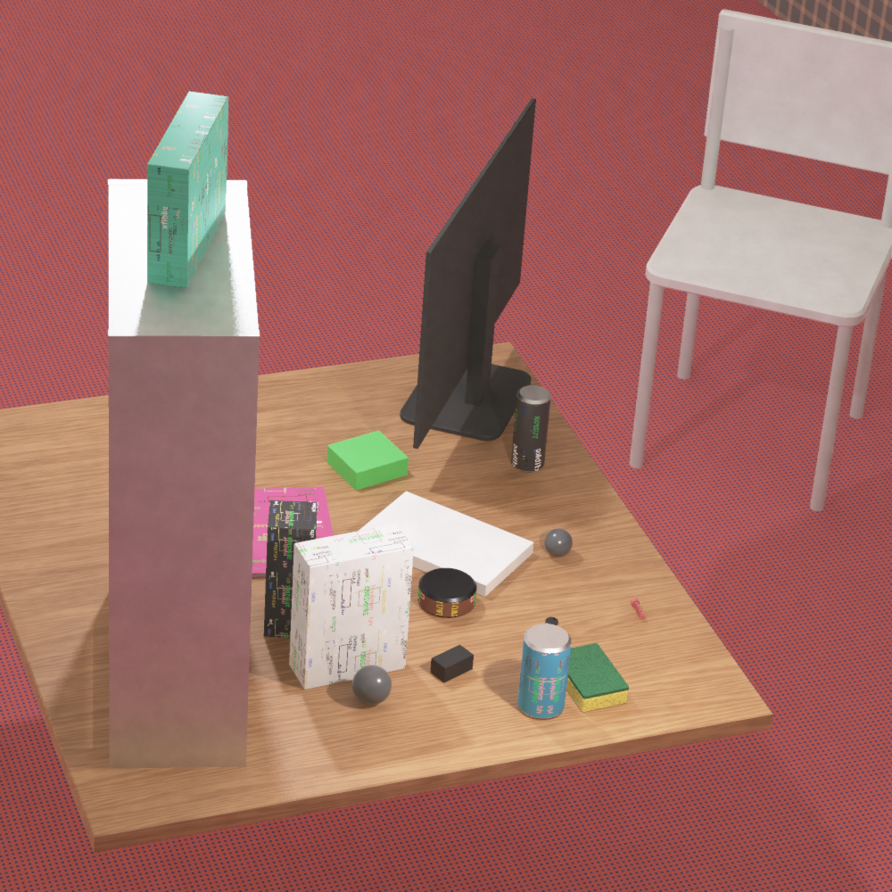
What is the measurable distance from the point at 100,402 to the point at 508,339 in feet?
5.952

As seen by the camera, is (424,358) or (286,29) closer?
(424,358)

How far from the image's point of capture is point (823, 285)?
563.6 cm

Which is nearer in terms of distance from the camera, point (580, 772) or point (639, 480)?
point (580, 772)

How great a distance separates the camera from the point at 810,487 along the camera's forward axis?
5.870m

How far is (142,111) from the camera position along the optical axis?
23.308 feet

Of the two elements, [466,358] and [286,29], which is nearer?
[466,358]

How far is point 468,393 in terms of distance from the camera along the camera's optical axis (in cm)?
465.8

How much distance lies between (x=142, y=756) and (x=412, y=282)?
9.041 feet

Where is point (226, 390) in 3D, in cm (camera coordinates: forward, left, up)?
(355.1, 27.1, 6.9)

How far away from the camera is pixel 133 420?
3.562 metres

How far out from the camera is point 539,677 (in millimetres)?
3963

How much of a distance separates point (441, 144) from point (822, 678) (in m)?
2.201

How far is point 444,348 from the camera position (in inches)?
175.48

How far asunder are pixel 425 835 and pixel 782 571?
1083mm

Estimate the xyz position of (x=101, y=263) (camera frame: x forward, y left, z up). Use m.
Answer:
(6.458, 0.773, 0.409)

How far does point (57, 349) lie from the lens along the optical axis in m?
6.139
